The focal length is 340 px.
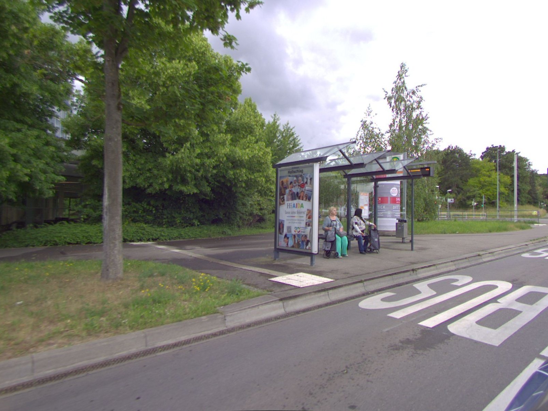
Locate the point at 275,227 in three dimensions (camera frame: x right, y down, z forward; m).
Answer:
(0.05, 0.54, 8.77)

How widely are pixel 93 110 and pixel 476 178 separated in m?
89.6

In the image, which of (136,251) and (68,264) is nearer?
(68,264)

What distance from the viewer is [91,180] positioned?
15.4m

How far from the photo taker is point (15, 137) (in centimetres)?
1014

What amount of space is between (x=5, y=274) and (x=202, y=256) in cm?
427

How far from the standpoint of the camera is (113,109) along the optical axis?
5859 mm

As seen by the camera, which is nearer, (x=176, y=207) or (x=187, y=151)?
(x=187, y=151)

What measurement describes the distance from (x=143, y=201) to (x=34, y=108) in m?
5.19

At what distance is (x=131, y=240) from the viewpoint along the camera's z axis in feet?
45.8

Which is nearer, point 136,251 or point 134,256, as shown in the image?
point 134,256

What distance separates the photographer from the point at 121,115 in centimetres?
611

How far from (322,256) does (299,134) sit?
934 inches

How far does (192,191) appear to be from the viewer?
14656 mm

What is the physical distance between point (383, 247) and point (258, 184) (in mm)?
7581

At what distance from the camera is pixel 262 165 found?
17175 mm

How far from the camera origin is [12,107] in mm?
11766

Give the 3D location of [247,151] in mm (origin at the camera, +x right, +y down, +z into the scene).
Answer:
(-1268, -2490, 16121)

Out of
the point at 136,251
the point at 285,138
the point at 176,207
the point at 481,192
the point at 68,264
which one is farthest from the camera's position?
the point at 481,192

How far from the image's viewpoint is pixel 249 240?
13.9 meters

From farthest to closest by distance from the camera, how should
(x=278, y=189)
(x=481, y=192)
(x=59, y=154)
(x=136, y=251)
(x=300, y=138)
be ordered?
(x=481, y=192)
(x=300, y=138)
(x=59, y=154)
(x=136, y=251)
(x=278, y=189)

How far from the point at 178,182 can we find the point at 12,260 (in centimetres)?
702

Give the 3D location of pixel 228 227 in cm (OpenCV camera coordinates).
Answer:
(-252, 121, 1905)
